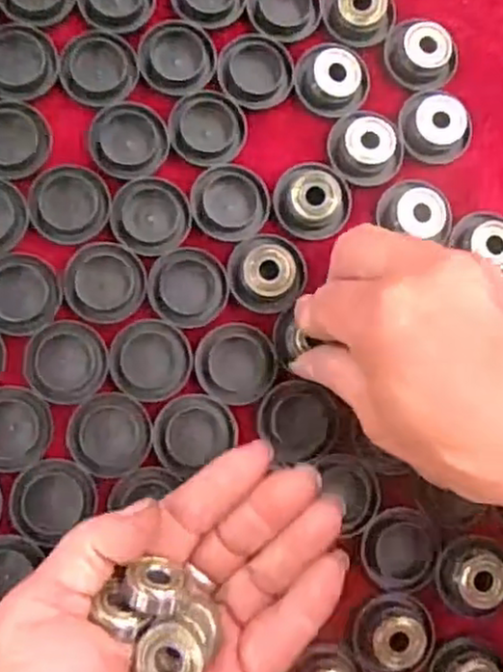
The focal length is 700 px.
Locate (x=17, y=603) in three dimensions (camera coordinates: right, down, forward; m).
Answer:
(-0.069, 0.078, 0.205)

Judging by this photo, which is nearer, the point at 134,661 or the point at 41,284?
the point at 134,661

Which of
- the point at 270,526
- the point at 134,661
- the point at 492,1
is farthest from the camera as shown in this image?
the point at 492,1

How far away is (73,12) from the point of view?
289mm

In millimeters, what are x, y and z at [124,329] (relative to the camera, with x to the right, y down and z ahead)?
(-52, -3, 284)

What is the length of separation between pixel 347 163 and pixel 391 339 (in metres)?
0.12

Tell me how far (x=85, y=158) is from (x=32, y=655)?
0.19 meters

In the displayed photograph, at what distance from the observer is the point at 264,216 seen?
0.976 feet

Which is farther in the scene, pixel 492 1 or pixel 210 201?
pixel 492 1

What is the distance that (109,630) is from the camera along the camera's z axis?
218 millimetres

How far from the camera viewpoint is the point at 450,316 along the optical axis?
0.694ft

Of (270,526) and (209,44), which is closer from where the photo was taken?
(270,526)

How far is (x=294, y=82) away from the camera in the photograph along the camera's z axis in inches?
12.03

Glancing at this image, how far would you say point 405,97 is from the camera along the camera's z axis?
31.2 cm

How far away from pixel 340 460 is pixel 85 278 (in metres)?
0.13

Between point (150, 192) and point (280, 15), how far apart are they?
0.10 meters

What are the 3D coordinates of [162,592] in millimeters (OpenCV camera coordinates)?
(-28, 81, 223)

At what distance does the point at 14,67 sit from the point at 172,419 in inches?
6.31

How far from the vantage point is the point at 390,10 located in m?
0.31

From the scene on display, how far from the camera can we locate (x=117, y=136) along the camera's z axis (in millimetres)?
293

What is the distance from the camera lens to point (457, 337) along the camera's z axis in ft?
0.69

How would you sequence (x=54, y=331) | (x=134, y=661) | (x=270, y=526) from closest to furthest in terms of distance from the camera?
(x=134, y=661) → (x=270, y=526) → (x=54, y=331)

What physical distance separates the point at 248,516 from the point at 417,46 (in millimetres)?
213
